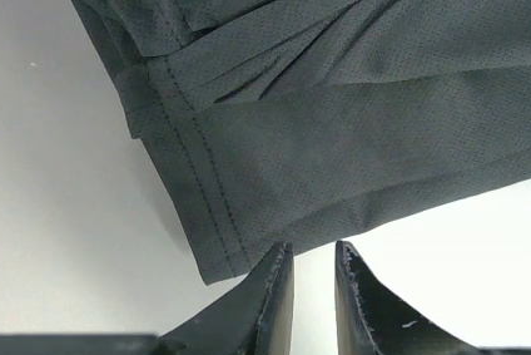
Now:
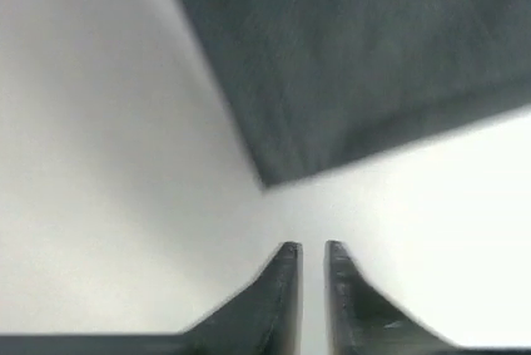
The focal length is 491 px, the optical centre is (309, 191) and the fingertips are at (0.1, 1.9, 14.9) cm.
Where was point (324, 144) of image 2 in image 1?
[264, 238]
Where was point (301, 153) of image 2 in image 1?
[243, 246]
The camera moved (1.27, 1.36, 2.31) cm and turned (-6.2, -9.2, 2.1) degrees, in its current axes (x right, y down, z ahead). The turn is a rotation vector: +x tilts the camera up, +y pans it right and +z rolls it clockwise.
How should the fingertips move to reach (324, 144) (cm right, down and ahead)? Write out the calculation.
In image 1: (264, 238)
Lens distortion: small
Without the rotation = (264, 238) rotated by (6.2, 9.2, -2.1) degrees = (344, 185)
Shift in y = 185 − 144 = 41 px
Pixels from centre = 185 − 191 = -6 px
Depth = (focal length × move down − pixels from centre × move ahead) / shift = (491 × 1.36 − (-6) × 2.31) / 41 = (667.76 − (-13.86)) / 41 = 681.62 / 41 = 16.6 cm
Right of the camera = (x − centre x) × depth / focal length = (324 − 309) × 16.6 / 491 = 0.5 cm
Down from the camera = (y − centre y) × depth / focal length = (144 − 191) × 16.6 / 491 = -1.6 cm
Offset = (right, down, depth) − fingertips = (0.5, -1.6, 16.6) − (0.1, 1.9, 14.9) = (0.4, -3.5, 1.7) cm
Between the fingers? no
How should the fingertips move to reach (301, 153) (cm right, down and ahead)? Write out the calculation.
In image 1: (243, 246)
Lens distortion: small
Without the rotation = (243, 246) rotated by (6.2, 9.2, -2.1) degrees = (324, 193)
Shift in y = 193 − 153 = 40 px
Pixels from centre = 193 − 191 = 2 px
Depth = (focal length × move down − pixels from centre × move ahead) / shift = (491 × 1.36 − 2 × 2.31) / 40 = (667.76 − 4.62) / 40 = 663.14 / 40 = 16.6 cm
Right of the camera = (x − centre x) × depth / focal length = (301 − 309) × 16.6 / 491 = -0.3 cm
Down from the camera = (y − centre y) × depth / focal length = (153 − 191) × 16.6 / 491 = -1.3 cm
Offset = (right, down, depth) − fingertips = (-0.3, -1.3, 16.6) − (0.1, 1.9, 14.9) = (-0.4, -3.2, 1.7) cm
Between the fingers? no
